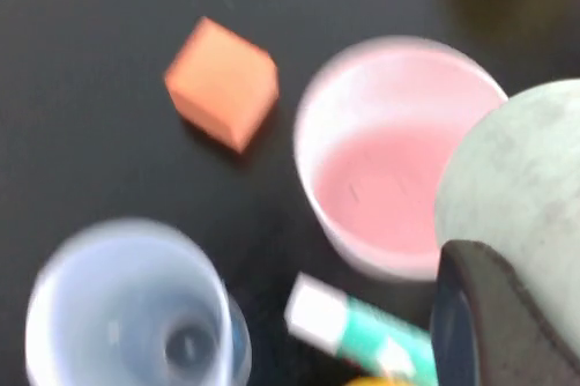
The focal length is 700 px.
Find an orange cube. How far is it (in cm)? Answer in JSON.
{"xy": [221, 81], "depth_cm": 31.1}
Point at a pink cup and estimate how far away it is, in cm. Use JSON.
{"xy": [381, 165], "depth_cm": 32.3}
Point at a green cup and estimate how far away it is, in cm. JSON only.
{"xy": [538, 165], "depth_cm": 10.9}
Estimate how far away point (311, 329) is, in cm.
28.8
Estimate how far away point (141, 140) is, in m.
0.348
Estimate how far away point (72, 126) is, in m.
0.355
